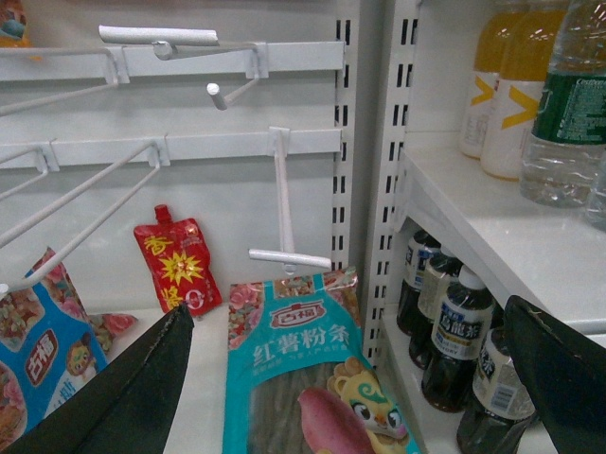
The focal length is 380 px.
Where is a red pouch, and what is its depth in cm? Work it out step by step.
Location: (175, 265)
Opposite edges: (158, 205), (198, 315)
Size in the image = √((198 − 158)² + (315 − 205)²) = 117 px
Actual size ≈ 17.5 cm
Depth = focal length × actual size / size in the image = 380 × 17.5 / 117 = 56.8 cm
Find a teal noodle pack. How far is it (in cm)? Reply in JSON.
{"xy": [303, 378], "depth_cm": 42.6}
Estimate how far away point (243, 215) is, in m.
0.545
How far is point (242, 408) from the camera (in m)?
0.421
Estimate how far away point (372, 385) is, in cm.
42.6
